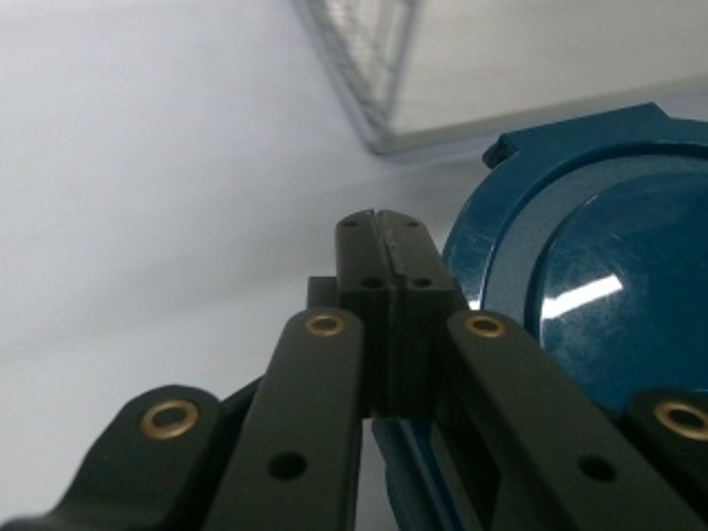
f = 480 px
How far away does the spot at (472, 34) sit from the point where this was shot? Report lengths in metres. 0.23
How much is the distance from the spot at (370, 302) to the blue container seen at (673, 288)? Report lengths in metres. 0.09
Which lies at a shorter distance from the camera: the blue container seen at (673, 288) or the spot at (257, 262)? blue container seen at (673, 288)
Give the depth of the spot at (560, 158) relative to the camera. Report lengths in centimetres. 15
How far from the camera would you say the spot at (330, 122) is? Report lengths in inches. 8
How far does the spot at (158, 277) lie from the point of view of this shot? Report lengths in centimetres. 16
